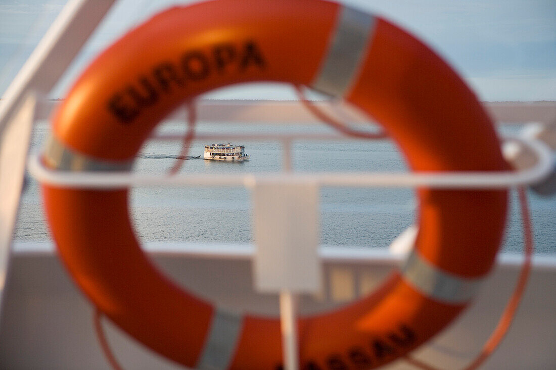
(1) how far away is the reflective silver stripe at pixel (344, 53) from the camera in this shot
I need it in m. Digits only.
Solution: 1.30
(2) Teleop here, how wide is the reflective silver stripe at pixel (344, 53) so I can set the jaws (m)? Digits only.
Solution: 0.06
(3) Can you estimate how long the reflective silver stripe at pixel (344, 53) is (m)? Digits only.
Solution: 0.14
